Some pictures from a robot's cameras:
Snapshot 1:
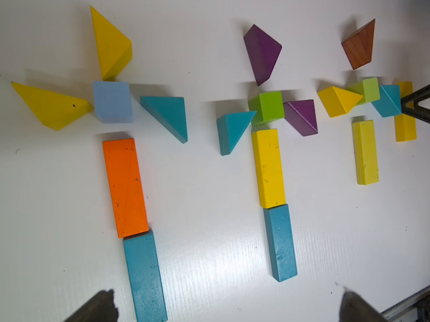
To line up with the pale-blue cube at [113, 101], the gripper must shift left.
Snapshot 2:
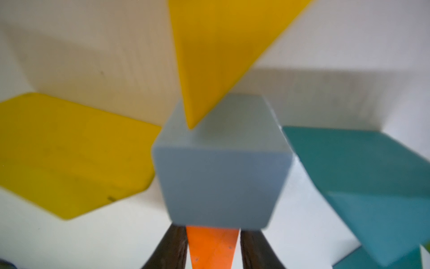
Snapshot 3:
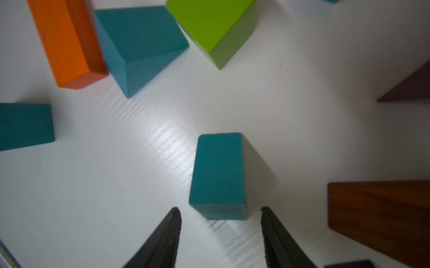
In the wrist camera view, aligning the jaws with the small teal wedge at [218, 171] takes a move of zero centimetres to the left and three centimetres up.
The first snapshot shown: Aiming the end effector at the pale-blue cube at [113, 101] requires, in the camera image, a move up.
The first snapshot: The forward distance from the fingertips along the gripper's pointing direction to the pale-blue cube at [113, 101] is fifteen centimetres.
